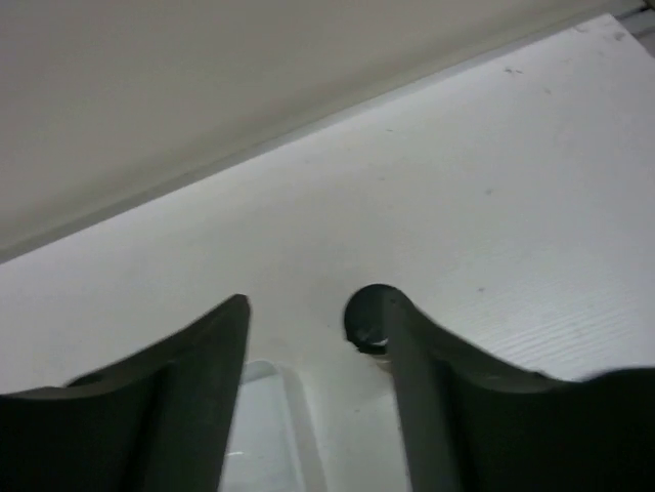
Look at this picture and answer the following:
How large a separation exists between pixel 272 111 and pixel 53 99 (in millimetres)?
202

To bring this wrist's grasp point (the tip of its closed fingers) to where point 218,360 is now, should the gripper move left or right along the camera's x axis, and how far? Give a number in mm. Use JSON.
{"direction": "left", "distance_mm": 25}

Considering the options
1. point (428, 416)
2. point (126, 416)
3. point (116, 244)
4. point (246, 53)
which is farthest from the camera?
point (116, 244)

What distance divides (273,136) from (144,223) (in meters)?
0.175

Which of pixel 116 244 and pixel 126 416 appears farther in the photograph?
pixel 116 244

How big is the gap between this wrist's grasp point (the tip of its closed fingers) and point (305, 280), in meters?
0.219

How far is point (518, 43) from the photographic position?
417 millimetres

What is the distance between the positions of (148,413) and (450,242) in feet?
1.022

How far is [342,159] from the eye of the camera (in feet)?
1.354

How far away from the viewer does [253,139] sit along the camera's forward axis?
46.2cm

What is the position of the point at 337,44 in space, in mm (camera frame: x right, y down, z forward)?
(8, -193, 377)

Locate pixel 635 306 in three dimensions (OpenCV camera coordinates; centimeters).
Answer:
(22.3, 4.2, 29.0)

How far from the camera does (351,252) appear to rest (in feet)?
1.204

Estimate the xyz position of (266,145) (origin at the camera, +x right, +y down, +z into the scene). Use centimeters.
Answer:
(-7.1, -11.8, 45.6)

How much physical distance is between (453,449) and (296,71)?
15.37 inches

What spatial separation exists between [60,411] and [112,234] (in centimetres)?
46.4

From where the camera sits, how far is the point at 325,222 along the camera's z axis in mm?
387

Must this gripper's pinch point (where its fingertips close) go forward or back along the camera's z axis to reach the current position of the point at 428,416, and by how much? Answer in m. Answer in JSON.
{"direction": "back", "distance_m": 0.064}

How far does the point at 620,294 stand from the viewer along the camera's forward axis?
29.6 centimetres

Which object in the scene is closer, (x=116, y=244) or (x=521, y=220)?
(x=521, y=220)

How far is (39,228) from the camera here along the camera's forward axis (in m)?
0.503

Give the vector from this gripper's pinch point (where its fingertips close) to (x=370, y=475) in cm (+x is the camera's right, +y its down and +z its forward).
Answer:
(3.5, 14.4, 14.1)

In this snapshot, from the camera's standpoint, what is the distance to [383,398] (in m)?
0.310

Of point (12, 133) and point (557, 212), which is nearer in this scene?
point (557, 212)

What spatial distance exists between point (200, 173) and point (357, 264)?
9.01 inches

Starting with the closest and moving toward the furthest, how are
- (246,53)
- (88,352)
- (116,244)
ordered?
(246,53) → (88,352) → (116,244)

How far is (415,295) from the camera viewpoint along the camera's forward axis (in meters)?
0.336
